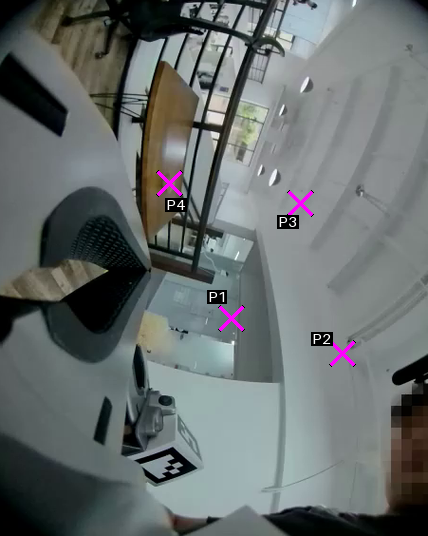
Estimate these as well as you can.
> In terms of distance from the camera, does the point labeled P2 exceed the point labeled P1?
No.
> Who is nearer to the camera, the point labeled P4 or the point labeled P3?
point labeled P4
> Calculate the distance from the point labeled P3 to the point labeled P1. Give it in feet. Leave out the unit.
13.8
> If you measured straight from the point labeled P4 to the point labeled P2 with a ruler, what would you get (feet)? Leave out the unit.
8.9
